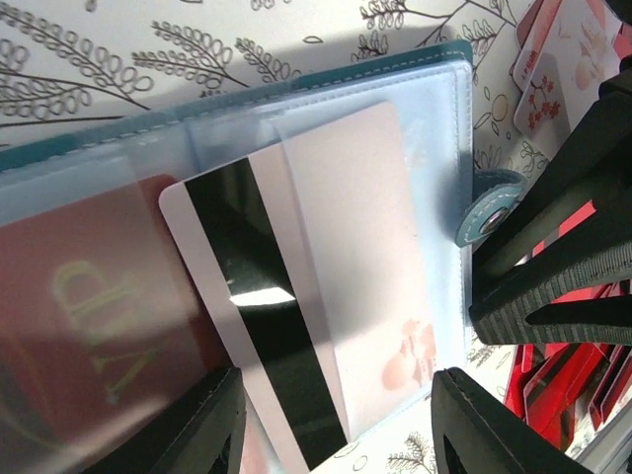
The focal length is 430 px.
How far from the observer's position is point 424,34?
0.369ft

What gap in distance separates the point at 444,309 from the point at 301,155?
7.6cm

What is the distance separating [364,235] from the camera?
0.110 meters

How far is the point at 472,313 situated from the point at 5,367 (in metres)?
0.116

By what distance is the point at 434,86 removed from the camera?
0.360 feet

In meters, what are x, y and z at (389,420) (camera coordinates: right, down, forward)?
(0.025, 0.062, 0.143)

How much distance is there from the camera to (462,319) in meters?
0.145

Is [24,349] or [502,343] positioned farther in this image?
[502,343]

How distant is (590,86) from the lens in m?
0.165

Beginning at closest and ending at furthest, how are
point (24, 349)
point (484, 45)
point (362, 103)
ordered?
point (24, 349), point (362, 103), point (484, 45)

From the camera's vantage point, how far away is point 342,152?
0.099 metres

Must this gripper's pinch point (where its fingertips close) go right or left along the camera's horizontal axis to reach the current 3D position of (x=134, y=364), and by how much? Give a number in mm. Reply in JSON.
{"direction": "left", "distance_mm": 42}

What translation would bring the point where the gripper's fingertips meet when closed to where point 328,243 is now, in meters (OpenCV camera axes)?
(-0.002, -0.033, 0.009)

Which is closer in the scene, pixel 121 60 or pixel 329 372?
pixel 121 60

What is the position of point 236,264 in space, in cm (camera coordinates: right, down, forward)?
(-1.7, 0.6, 9.2)

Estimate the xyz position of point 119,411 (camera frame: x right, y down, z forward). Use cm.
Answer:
(-4.0, 3.5, 8.7)

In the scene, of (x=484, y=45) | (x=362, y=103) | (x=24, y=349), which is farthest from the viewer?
(x=484, y=45)

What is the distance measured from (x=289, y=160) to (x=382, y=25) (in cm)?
4.3

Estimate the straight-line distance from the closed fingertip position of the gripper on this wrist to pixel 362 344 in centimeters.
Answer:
2.8

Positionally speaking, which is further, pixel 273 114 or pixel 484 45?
pixel 484 45

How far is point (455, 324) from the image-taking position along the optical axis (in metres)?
0.145

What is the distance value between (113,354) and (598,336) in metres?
0.132

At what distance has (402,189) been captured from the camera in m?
0.114

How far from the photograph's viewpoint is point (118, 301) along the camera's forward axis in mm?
81

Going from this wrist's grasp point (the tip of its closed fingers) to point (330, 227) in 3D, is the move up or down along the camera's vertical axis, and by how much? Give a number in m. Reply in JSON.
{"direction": "up", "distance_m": 0.036}

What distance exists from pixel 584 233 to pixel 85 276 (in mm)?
118

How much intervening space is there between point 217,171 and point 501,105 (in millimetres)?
104
